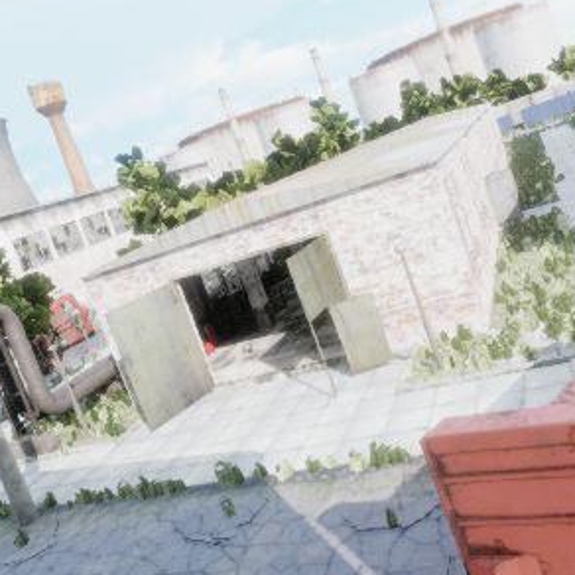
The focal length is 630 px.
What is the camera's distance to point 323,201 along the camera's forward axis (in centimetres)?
1832

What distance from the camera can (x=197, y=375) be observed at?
2106 centimetres

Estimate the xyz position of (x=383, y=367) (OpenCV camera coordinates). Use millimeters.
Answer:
(2662, 2182, 18159)

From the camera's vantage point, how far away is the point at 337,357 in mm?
20011

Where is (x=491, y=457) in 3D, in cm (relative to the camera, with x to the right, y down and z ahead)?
(203, 168, 658)

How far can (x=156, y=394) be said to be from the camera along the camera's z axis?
19820 mm

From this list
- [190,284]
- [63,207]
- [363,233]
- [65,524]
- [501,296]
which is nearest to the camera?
[65,524]

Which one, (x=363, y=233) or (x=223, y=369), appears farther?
(x=223, y=369)

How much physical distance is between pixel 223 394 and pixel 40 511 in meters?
6.33

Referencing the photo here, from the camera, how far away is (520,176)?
4091 cm

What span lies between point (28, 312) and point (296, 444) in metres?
12.7

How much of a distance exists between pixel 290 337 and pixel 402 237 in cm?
772

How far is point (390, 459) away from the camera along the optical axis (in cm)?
1297

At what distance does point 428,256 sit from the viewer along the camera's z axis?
17.8 metres

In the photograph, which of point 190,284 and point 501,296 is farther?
point 190,284

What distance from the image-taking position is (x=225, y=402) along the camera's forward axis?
1998 cm

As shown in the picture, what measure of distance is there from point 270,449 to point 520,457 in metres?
9.76

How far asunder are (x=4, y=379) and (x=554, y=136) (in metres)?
53.5

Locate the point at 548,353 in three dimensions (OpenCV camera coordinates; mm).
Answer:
(6101, 1488, 15229)

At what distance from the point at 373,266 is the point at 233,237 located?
14.6ft

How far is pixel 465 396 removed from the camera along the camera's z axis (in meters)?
14.6

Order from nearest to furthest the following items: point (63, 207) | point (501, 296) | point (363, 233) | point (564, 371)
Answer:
point (564, 371)
point (363, 233)
point (501, 296)
point (63, 207)

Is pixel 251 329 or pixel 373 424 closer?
pixel 373 424
